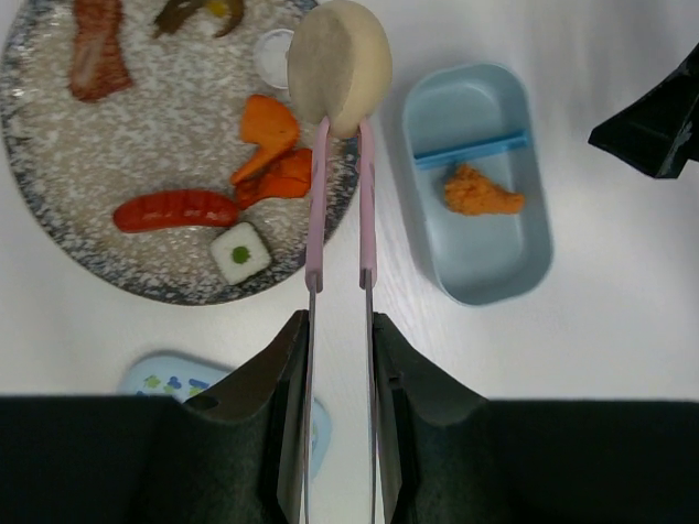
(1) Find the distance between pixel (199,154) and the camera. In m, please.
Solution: It's 0.343 metres away.
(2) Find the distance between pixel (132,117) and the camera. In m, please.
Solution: It's 0.334 metres away.
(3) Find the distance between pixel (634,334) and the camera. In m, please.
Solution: It's 0.414 metres away.
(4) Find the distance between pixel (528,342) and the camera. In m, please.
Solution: It's 0.403 metres away.
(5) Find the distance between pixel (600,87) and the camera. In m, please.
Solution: It's 0.374 metres away.
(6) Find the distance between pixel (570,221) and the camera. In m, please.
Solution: It's 0.390 metres away.
